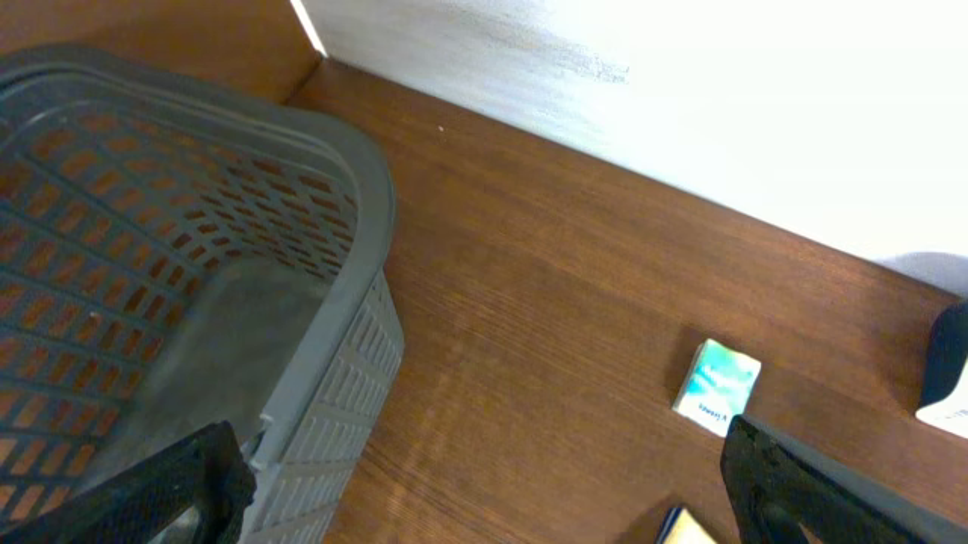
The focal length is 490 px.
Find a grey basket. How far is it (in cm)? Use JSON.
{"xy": [173, 179], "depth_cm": 40.8}
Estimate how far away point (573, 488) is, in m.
0.45
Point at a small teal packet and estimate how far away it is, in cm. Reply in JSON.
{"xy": [720, 378], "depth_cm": 45.6}
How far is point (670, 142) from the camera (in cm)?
51.4
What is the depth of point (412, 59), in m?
0.61
